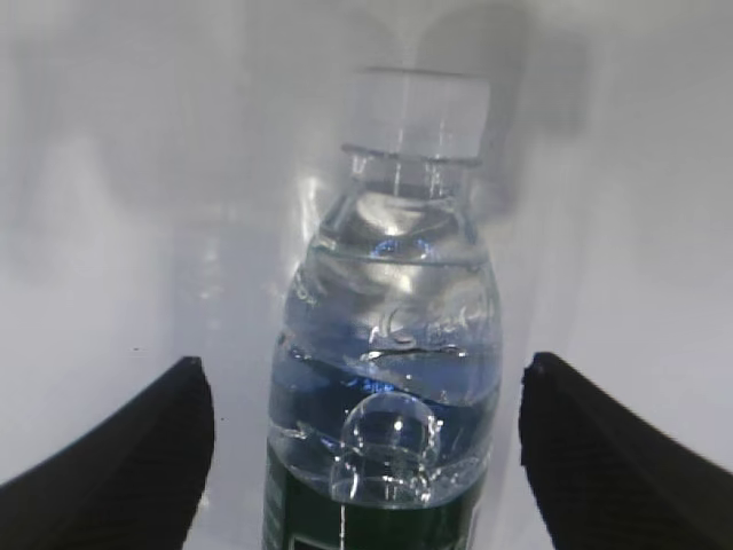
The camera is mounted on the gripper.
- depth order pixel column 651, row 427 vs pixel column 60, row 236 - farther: Pixel column 60, row 236
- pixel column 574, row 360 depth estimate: 18.1 centimeters
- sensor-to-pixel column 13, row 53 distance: 15.3 centimeters
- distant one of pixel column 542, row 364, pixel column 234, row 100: Pixel column 234, row 100
